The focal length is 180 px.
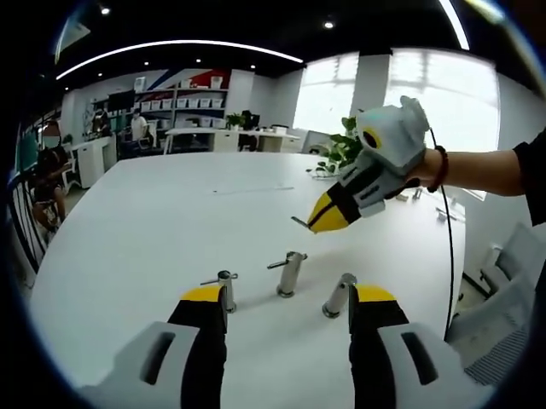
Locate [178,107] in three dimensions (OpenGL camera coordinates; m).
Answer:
(-2.775, 2.640, -3.647)

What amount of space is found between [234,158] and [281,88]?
4880 mm

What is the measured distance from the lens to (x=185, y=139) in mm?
3208

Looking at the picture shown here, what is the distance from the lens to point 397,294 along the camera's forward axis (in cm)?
23.0

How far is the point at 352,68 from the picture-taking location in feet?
7.941

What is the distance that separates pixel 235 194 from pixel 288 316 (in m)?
0.362

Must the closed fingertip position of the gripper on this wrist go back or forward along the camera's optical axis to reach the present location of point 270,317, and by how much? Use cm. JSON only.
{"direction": "forward", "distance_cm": 7.0}

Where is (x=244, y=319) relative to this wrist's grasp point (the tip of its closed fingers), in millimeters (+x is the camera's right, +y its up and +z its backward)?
(-49, -70, -61)

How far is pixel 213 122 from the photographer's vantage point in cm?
431.0

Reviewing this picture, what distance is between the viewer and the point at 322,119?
3.343 meters

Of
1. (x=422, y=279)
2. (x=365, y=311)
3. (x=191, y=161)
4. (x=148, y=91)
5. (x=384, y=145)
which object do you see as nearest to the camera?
(x=365, y=311)

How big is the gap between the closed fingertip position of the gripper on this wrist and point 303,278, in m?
0.146

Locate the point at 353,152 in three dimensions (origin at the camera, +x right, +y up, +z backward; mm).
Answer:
(311, 244, -740)

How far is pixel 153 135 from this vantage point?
3.057 m

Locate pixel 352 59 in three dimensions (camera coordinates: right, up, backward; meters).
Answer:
(1.295, 2.794, -2.354)

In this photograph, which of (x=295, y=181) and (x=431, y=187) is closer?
(x=431, y=187)

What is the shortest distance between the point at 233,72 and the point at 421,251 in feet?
18.858

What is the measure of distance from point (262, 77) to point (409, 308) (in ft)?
19.922

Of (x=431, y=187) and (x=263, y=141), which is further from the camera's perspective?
(x=263, y=141)

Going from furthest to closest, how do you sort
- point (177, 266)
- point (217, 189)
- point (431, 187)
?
1. point (217, 189)
2. point (177, 266)
3. point (431, 187)

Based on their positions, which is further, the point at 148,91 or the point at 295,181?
the point at 148,91

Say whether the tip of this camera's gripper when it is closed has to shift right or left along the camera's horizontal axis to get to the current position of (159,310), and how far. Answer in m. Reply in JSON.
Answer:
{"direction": "left", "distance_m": 0.151}

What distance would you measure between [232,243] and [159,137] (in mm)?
4733

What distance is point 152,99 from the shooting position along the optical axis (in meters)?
3.194

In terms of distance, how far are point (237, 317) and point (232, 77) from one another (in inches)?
223.85

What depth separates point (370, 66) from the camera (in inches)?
79.13

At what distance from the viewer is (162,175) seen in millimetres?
529
